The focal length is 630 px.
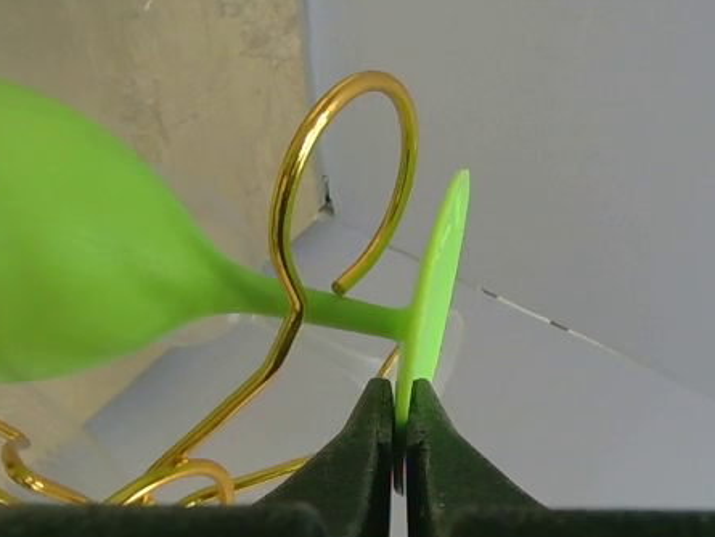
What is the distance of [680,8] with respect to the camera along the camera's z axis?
402 mm

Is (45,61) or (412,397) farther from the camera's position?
(45,61)

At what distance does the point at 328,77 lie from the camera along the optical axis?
618 mm

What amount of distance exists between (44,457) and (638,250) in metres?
0.529

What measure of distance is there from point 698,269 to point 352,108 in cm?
35.2

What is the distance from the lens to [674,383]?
58.9 centimetres

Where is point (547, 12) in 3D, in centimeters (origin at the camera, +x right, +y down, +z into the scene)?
(13.7, -18.5, 45.7)

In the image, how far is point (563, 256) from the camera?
23.20 inches

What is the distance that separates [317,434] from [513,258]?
260 mm

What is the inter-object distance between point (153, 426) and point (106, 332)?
452mm

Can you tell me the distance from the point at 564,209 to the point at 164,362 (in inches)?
15.69

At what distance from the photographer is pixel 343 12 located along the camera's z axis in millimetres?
565

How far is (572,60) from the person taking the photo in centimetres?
46.7

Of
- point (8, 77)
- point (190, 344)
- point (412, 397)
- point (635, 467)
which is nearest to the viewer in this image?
point (412, 397)

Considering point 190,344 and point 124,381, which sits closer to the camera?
point 124,381

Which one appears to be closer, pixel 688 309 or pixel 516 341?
pixel 688 309

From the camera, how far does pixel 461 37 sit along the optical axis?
512 millimetres

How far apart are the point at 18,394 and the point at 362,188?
387 mm

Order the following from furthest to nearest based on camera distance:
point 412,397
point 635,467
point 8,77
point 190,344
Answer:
1. point 190,344
2. point 635,467
3. point 8,77
4. point 412,397

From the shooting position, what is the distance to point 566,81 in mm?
481

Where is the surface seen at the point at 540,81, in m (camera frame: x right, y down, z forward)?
(0.143, -0.146, 0.493)

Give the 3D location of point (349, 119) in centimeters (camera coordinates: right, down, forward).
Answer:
(-0.7, -14.8, 64.7)

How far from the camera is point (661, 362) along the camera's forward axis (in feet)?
1.948
